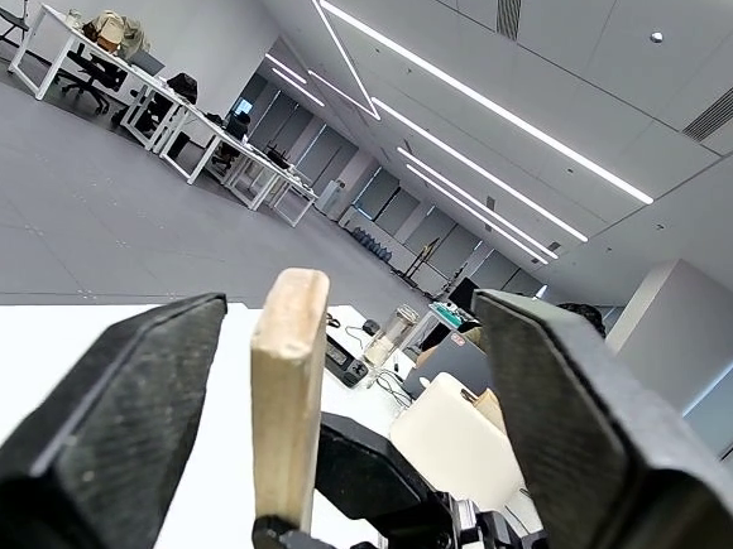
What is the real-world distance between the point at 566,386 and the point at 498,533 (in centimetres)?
16.1

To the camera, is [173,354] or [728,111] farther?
[728,111]

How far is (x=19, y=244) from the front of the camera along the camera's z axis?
1.606 metres

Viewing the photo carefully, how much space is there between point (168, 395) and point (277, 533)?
0.061 meters

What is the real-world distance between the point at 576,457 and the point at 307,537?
8.6cm

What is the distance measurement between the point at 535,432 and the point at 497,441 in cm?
67.2

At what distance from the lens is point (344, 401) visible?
0.733 meters

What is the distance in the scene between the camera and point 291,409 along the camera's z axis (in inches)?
3.47

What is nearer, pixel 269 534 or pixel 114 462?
pixel 114 462

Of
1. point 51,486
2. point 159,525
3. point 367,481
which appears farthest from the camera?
point 367,481

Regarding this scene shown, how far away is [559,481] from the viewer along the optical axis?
64mm

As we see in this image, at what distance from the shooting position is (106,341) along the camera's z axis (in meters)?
0.067

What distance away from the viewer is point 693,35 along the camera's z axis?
188.0cm

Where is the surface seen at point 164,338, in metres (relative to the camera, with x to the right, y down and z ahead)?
(-0.038, 0.012, 0.072)

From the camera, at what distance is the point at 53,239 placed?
1.795 m

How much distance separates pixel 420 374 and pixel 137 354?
0.976 m

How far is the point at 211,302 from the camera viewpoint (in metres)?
0.091

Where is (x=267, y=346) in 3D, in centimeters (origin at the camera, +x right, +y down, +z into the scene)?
(-2.2, 1.6, 8.3)

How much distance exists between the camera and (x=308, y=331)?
0.087 metres

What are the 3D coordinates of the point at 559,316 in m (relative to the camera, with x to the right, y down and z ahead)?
(0.036, 0.008, 0.071)

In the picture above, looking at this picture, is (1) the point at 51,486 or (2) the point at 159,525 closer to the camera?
(1) the point at 51,486

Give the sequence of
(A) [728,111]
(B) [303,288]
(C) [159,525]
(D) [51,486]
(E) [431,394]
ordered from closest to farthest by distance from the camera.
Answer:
(D) [51,486] < (C) [159,525] < (B) [303,288] < (E) [431,394] < (A) [728,111]
